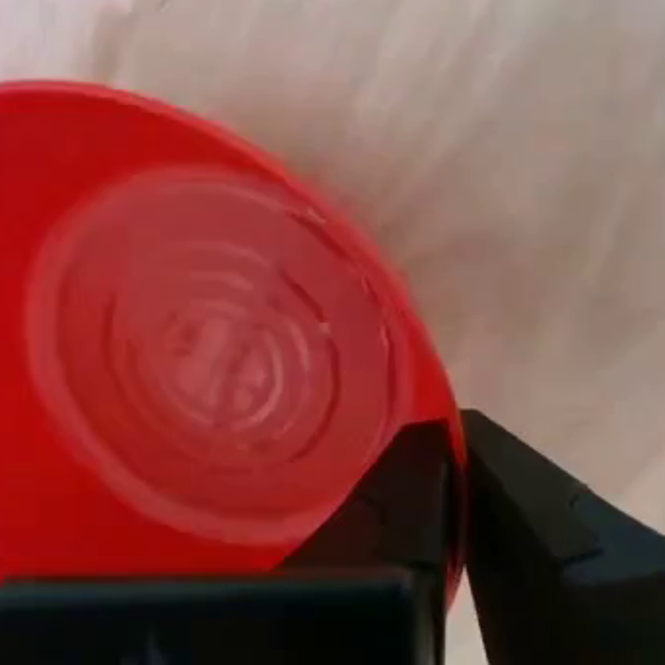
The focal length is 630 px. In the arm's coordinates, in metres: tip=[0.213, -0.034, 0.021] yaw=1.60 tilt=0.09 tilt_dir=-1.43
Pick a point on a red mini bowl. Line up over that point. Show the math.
Red mini bowl: pixel (115, 366)
Going straight down, the gripper lands at: (441, 359)
Error right in the image ≈ -0.070 m
Error up in the image ≈ 0.000 m
Image right, in the arm's axes = (cos(yaw), sin(yaw)) = (cos(1.60), sin(1.60)) = (-0.029, 1.000)
Image up, in the arm's axes = (-sin(yaw), cos(yaw)) = (-1.000, -0.029)
Move = error right × image right + error up × image up = -0.070 × (-0.029, 1.000) + 0.000 × (-1.000, -0.029) = (0.002, -0.070) m
Goal = tip + move = (0.213, -0.034) + (0.002, -0.070) = (0.215, -0.104) m
Length of the move = √(0.002² + (-0.070)²) = 0.070 m
Lined up to begin with (within 0.02 m)? 0.070 ≥ 0.02, so no
